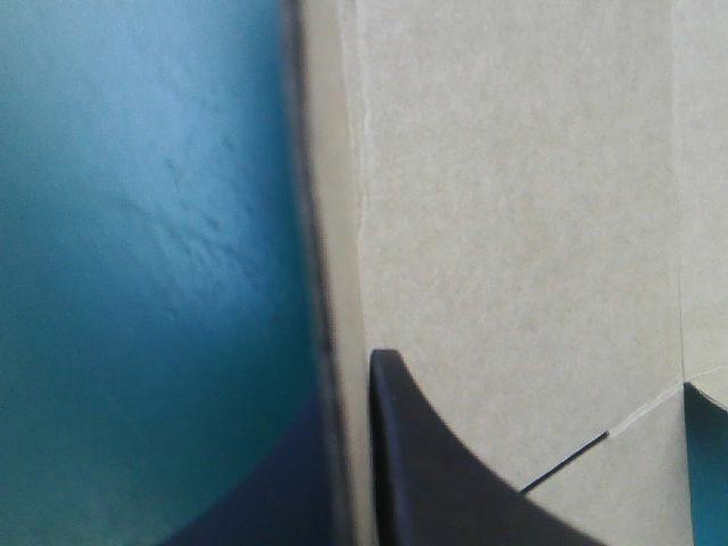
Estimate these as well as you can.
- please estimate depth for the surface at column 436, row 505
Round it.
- 0.07 m
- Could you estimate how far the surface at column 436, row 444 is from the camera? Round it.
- 0.08 m
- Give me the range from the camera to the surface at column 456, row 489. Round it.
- 0.07 m
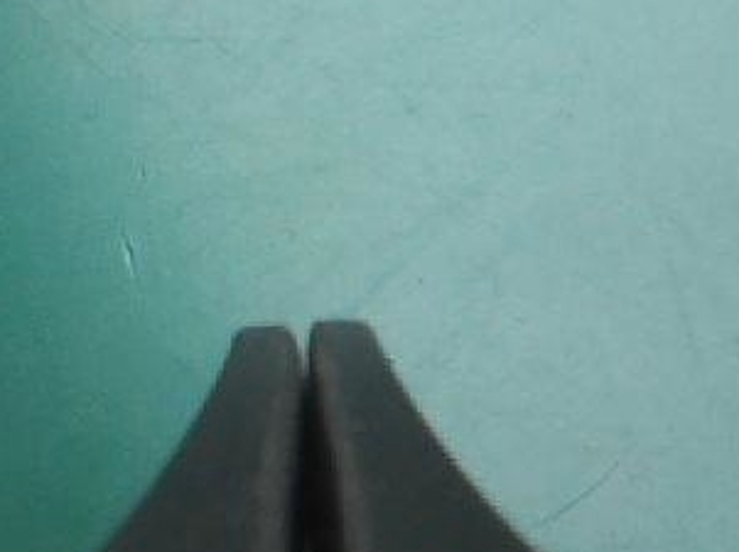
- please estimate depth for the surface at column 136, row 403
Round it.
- 0.23 m
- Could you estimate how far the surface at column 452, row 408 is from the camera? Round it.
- 0.23 m
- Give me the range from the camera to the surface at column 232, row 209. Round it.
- 0.24 m
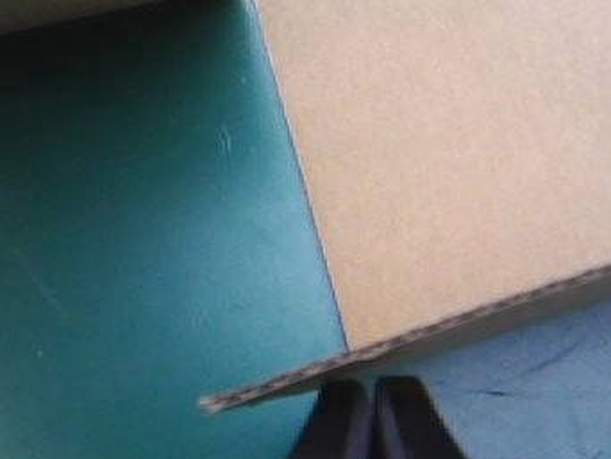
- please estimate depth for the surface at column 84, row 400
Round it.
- 0.21 m
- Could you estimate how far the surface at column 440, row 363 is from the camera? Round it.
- 0.21 m
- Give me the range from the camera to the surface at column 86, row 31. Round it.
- 0.23 m
